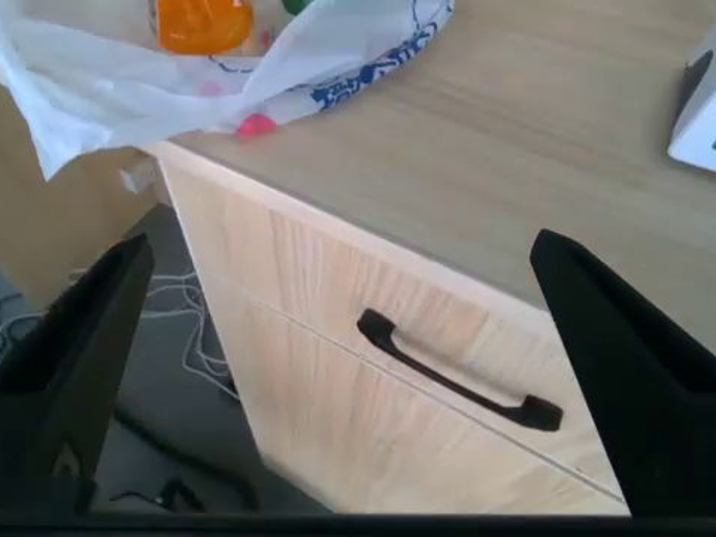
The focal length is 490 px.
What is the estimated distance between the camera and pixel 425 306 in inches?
11.80

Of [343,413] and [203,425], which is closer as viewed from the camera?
[343,413]

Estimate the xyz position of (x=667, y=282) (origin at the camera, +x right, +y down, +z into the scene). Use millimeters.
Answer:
(162, 8, 272)

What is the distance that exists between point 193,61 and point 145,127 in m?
0.051

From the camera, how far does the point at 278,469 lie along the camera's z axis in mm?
1105

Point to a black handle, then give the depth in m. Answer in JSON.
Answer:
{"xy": [533, 413], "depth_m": 0.321}

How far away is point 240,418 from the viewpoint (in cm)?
115.2

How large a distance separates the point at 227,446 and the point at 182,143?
998 millimetres

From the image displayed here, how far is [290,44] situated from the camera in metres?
0.282

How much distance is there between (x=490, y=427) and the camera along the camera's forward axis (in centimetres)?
40.4

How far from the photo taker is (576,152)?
315 millimetres

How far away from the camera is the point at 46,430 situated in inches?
2.55

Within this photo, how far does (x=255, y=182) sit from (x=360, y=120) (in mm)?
83

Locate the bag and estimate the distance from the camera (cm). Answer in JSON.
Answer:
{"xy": [133, 75], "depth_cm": 26.0}

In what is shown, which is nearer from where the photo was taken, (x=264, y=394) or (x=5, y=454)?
(x=5, y=454)

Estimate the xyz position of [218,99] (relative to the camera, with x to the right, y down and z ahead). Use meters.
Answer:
(-0.081, -0.098, 0.277)

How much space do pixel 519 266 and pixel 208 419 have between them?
3.455 feet

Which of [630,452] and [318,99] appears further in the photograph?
[318,99]

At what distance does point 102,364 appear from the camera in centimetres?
8.6
